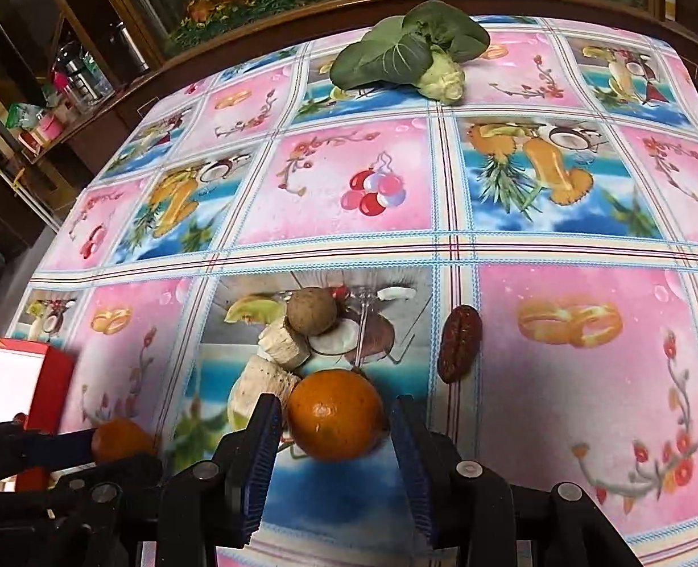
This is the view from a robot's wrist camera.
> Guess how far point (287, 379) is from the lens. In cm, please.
~13.5 cm.
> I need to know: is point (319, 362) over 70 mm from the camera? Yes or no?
Yes.
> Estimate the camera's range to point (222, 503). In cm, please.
~6.5 cm.
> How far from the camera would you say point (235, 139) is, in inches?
~12.3 in.
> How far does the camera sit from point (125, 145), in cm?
~41.6 cm.
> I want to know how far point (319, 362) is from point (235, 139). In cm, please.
~25.7 cm.
